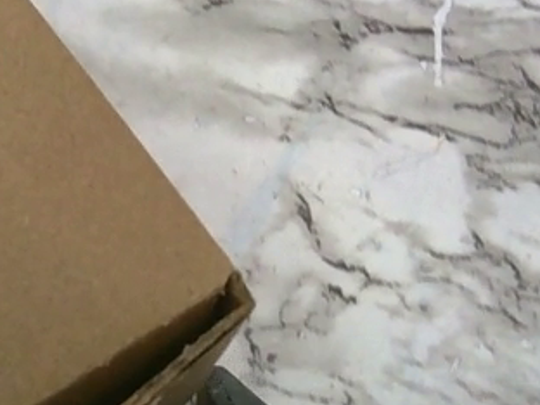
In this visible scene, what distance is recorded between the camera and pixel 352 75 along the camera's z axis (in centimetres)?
19.9

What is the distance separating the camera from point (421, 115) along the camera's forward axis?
195 millimetres

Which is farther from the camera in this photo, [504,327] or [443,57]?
[443,57]

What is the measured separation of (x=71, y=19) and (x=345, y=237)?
9.2 centimetres

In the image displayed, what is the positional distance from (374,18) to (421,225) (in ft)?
0.190

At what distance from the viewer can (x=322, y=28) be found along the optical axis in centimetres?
20.4

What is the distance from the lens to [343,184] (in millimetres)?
185

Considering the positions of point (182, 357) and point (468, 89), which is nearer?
point (182, 357)

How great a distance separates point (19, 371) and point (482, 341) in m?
0.121

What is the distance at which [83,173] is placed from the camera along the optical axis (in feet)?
0.274

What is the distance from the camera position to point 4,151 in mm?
82

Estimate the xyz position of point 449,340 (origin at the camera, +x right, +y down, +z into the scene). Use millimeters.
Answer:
(37, 30, 171)

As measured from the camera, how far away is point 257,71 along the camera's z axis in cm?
19.7

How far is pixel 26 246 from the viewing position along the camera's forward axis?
7.8 centimetres

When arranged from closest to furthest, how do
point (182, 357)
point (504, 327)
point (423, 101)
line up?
point (182, 357) < point (504, 327) < point (423, 101)

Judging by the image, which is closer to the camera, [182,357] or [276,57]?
[182,357]

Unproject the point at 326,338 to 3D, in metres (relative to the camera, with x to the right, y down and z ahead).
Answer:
(0.012, 0.030, 0.168)

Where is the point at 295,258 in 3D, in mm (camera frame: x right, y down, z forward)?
(5, 13, 175)

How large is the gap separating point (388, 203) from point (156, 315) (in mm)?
112

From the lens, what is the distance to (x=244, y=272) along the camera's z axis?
173 millimetres

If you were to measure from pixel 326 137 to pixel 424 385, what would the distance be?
6.2 cm

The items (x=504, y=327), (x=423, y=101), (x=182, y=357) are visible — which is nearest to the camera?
(x=182, y=357)

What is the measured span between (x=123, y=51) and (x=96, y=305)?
130 millimetres
